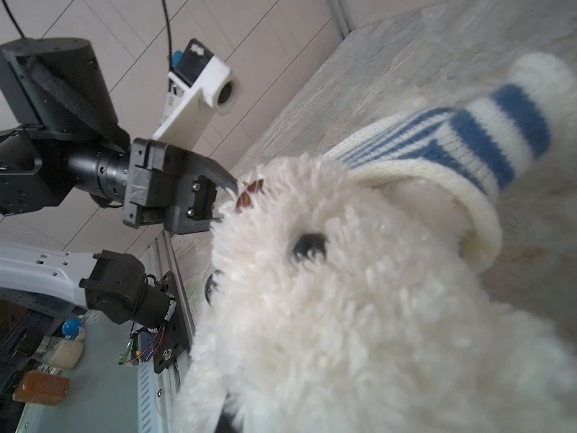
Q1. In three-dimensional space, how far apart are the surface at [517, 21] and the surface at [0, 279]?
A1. around 75.2 cm

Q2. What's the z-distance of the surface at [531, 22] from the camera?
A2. around 37.6 cm

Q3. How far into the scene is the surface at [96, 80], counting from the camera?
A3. around 18.2 cm

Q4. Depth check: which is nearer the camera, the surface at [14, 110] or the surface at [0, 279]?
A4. the surface at [14, 110]

